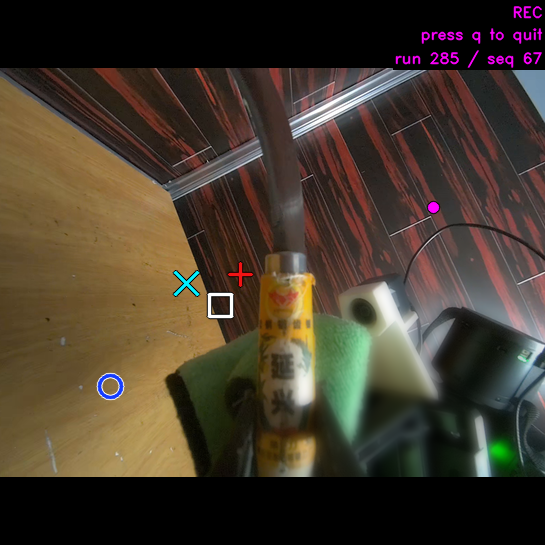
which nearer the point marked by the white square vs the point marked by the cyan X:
the point marked by the cyan X
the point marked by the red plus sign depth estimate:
626 millimetres
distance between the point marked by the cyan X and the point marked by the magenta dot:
627 millimetres
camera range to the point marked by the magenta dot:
570 millimetres
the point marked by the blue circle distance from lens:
256 millimetres
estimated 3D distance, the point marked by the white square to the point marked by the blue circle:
374 millimetres
